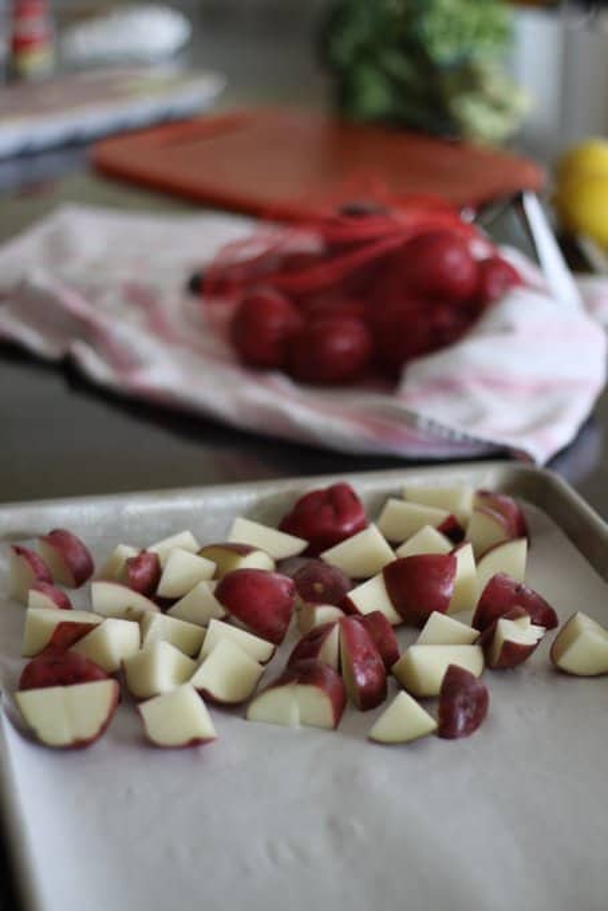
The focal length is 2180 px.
> What distance is the orange cutting board near x=304, y=161 from the camera at (m)?
1.93 m
> From the camera, how far is the red mesh produce bag near x=350, y=288 (m)?
1.37 m
> The cut red potato chunk near x=68, y=713 or pixel x=54, y=113, farther from camera?
Pixel x=54, y=113
> Give me the depth of pixel x=530, y=779. [m]
0.95 m
> What's the as-the-crow-flies distance from pixel x=176, y=446 to the cut red potato chunk near x=68, y=713 (m)?
0.35 m
